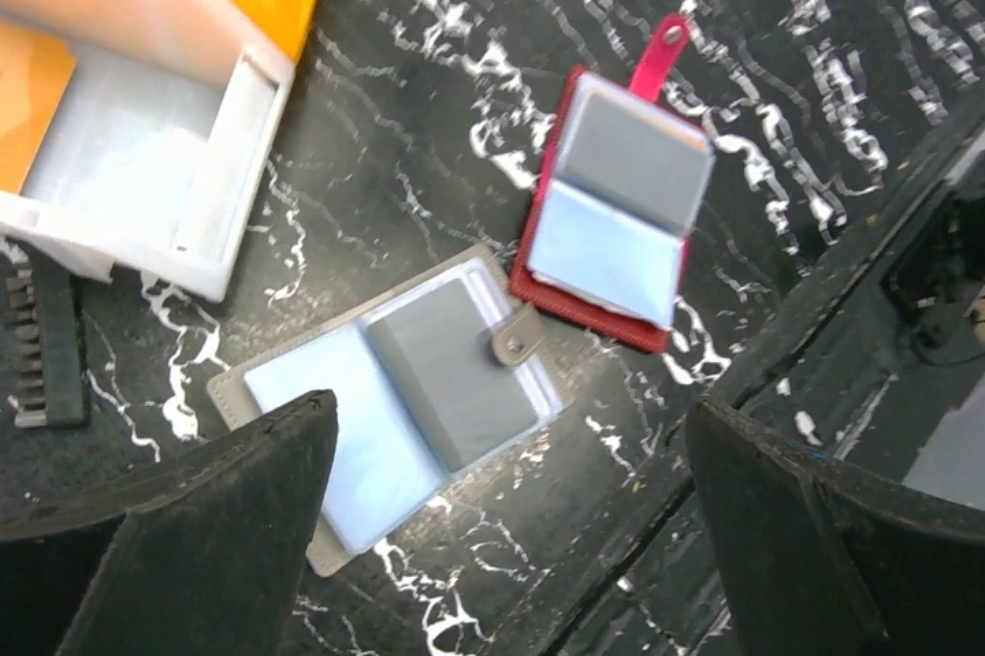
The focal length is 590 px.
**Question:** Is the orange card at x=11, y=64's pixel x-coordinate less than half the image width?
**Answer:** Yes.

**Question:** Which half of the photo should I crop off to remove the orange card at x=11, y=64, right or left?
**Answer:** Left.

